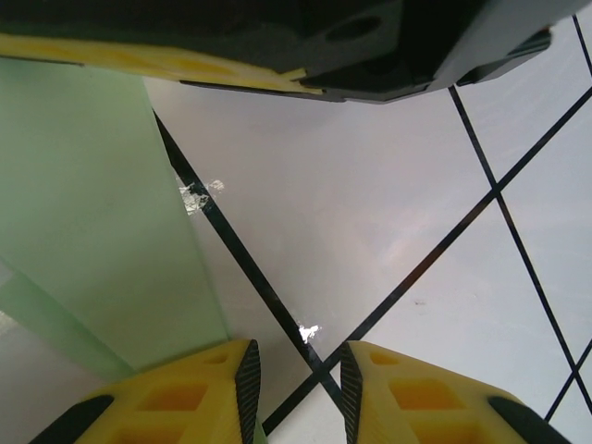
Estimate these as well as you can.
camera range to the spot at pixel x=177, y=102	8.9 cm.
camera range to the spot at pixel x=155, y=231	8.6 cm.
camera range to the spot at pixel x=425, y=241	12.7 cm.
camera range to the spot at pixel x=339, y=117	11.1 cm.
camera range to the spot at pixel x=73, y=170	7.9 cm.
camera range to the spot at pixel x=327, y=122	10.9 cm.
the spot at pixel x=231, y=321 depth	9.4 cm.
